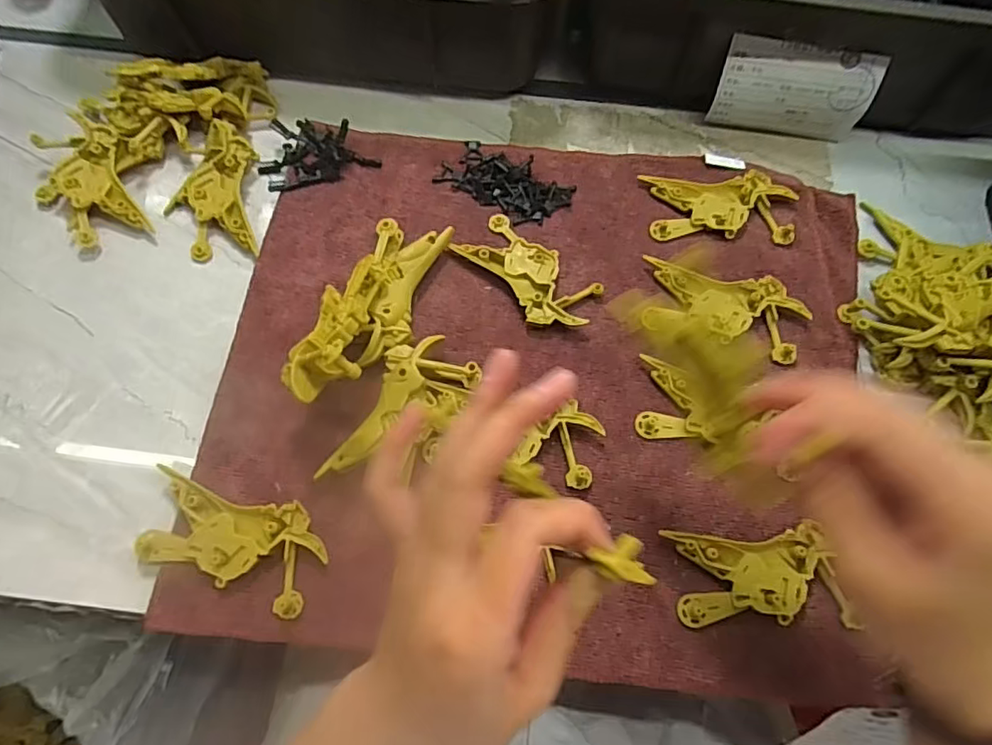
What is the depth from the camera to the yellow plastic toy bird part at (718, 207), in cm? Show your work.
Opposite edges: (649, 193), (799, 198)
Real span across the line of sight ≈ 10.5 cm
Span in pixels = √((799 − 649)² + (198 − 193)²) = 150 px
Focal length ≈ 570 px
Distance = focal length × real span ÷ span in pixels = 570 × 10.5 ÷ 150 = 39.9 cm
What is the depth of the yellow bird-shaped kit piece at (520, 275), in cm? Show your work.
Opposite edges: (469, 243), (581, 326)
Real span across the line of sight ≈ 9.1 cm
Span in pixels = √((581 − 469)² + (326 − 243)²) = 139 px
Distance = focal length × real span ÷ span in pixels = 570 × 9.1 ÷ 139 = 37.3 cm
